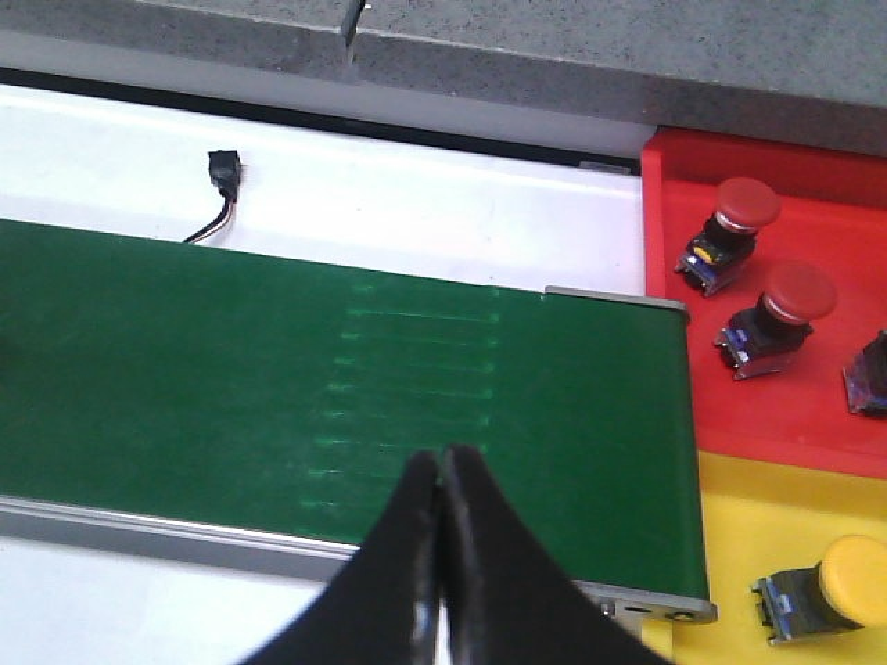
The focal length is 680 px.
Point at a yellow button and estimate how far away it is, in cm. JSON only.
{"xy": [854, 561], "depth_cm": 28.9}
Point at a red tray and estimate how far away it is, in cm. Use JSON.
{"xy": [790, 416], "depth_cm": 40.9}
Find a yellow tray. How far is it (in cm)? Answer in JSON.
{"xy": [771, 516], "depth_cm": 37.4}
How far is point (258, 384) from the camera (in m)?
0.333
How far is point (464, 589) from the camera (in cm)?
7.6
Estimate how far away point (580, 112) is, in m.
0.474
